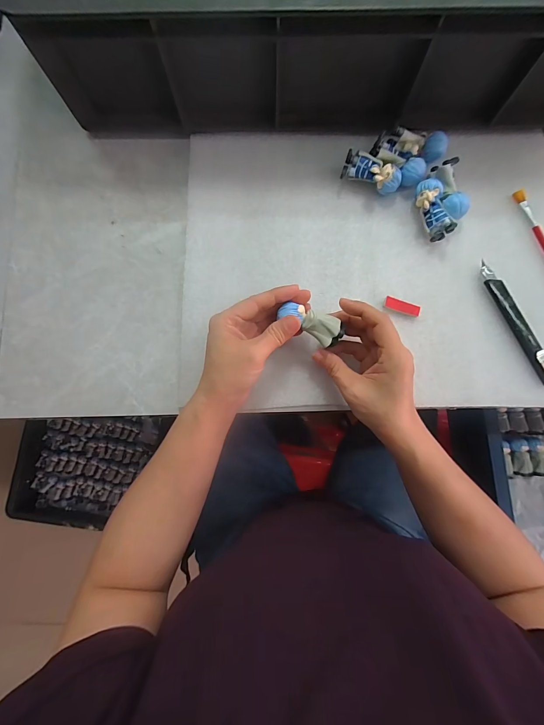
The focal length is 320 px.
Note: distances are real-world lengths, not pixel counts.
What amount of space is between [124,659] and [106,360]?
0.795 ft

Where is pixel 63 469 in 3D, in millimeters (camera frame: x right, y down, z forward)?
(-644, 332, 988)

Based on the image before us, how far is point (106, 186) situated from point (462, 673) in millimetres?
511

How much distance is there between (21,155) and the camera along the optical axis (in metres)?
0.372

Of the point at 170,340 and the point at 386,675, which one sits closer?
the point at 386,675

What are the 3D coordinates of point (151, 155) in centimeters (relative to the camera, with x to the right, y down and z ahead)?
(-14.0, -23.9, 37.0)

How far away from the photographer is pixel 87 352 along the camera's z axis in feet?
1.090

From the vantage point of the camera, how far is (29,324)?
337mm

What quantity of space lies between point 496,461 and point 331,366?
35.2 cm

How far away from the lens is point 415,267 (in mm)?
348

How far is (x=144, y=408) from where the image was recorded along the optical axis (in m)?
0.326

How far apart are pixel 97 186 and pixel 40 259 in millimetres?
104

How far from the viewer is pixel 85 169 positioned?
369 mm

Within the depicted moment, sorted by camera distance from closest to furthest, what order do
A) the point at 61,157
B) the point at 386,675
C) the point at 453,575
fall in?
the point at 386,675 < the point at 453,575 < the point at 61,157

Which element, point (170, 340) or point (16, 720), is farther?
point (170, 340)

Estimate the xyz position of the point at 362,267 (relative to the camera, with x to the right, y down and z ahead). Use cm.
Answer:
(9.8, -10.3, 34.7)

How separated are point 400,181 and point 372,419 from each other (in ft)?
0.854

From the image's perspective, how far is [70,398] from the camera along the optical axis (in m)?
0.326

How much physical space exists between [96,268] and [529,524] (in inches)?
29.28

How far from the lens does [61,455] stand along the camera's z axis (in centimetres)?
99.5

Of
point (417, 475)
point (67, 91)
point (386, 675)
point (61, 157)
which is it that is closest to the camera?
point (386, 675)

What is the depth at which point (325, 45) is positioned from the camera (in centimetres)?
31.4

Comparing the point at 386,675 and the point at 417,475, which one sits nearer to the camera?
the point at 386,675
